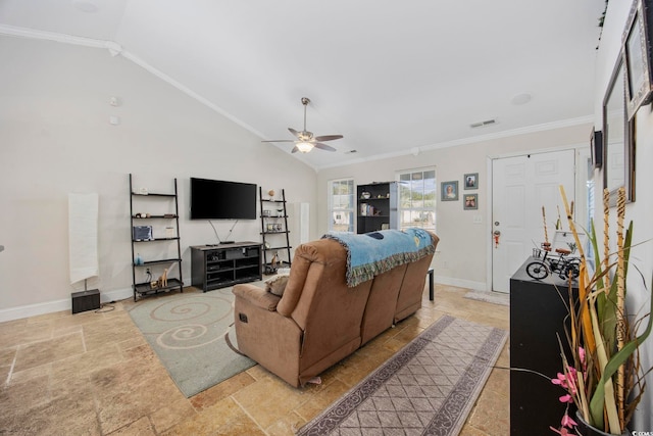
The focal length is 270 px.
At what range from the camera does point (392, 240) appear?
2377 mm

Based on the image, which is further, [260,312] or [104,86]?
[104,86]

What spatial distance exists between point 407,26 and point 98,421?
3898mm

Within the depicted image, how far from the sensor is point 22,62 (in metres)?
3.29

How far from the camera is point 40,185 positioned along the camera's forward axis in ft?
11.2

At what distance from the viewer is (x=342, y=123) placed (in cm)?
466

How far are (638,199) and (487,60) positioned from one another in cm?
246

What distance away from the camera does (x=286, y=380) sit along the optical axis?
6.34 feet

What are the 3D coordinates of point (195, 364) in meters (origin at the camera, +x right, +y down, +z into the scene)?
(-1.09, 1.21, 2.25)

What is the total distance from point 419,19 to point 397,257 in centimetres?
222

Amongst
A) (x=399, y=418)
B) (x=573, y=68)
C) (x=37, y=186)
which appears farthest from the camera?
(x=37, y=186)

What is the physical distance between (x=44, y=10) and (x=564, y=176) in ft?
22.1

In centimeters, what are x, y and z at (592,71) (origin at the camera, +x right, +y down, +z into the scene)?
(274, -150, 279)

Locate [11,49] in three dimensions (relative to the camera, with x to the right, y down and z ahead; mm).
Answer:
(-3753, -2007, 3232)

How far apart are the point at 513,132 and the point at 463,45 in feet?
6.67

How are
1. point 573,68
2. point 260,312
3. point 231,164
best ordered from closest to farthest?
point 260,312
point 573,68
point 231,164

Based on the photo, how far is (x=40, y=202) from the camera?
3426 millimetres

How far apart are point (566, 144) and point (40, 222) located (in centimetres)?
697

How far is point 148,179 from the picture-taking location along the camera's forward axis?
14.1 feet

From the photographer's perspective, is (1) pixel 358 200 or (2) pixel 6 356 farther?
(1) pixel 358 200

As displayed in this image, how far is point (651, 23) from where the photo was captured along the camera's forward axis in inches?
32.8

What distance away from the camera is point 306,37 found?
9.89ft
